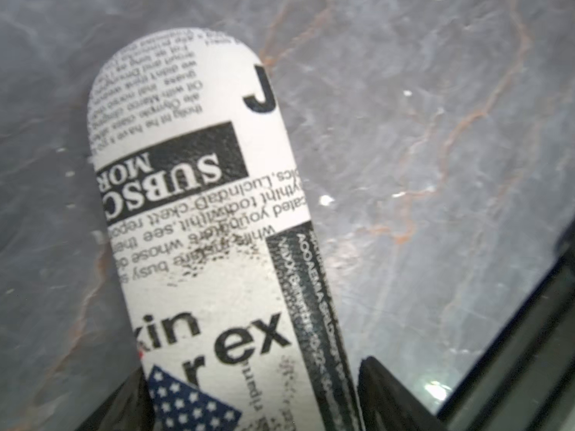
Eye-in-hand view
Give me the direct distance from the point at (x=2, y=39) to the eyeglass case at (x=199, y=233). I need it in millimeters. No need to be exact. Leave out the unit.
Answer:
102
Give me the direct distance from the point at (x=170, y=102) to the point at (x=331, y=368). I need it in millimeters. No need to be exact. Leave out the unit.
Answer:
85
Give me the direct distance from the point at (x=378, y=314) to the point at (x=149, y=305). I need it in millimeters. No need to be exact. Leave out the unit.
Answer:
103
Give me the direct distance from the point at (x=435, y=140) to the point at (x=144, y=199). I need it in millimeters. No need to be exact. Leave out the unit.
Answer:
144
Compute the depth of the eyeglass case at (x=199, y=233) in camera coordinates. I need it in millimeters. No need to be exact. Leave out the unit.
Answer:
70
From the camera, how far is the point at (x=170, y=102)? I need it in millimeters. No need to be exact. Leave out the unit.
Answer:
73
